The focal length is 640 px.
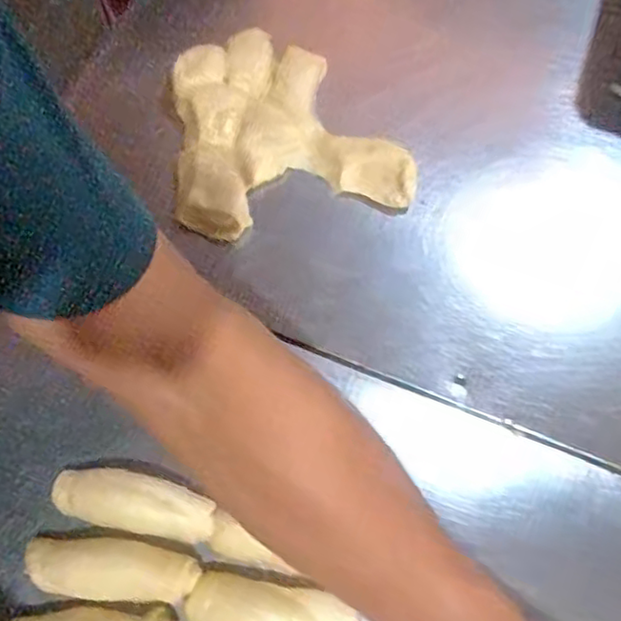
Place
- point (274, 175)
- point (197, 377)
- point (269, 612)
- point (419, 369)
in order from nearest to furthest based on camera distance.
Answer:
point (197, 377) → point (269, 612) → point (419, 369) → point (274, 175)

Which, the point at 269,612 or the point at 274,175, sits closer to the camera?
the point at 269,612

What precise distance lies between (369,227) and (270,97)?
14.5 centimetres

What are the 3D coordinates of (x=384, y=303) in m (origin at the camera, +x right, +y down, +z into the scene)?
(0.058, -0.006, 0.507)

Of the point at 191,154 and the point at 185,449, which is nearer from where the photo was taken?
the point at 185,449

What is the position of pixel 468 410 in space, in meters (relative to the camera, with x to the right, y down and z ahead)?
(0.118, 0.076, 0.480)

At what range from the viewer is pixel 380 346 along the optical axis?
49.4cm

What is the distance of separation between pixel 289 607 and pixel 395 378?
0.595 feet

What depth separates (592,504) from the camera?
0.465m

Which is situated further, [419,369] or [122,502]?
[419,369]

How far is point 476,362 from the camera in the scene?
1.600ft

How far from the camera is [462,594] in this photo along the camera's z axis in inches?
10.86

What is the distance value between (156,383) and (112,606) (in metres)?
0.206

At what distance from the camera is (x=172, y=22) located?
84.5cm

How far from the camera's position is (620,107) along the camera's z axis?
0.884 m

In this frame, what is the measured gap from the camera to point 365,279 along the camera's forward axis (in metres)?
0.514

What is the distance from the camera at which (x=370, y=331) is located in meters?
0.499

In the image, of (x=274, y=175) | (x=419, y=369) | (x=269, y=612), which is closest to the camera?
(x=269, y=612)

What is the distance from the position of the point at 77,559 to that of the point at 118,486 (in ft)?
0.170

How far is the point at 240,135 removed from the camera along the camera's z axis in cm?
53.4

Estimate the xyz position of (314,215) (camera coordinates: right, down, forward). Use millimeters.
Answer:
(3, -78, 531)

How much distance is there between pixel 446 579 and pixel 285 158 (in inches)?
14.77

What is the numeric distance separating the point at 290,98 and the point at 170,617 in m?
0.414
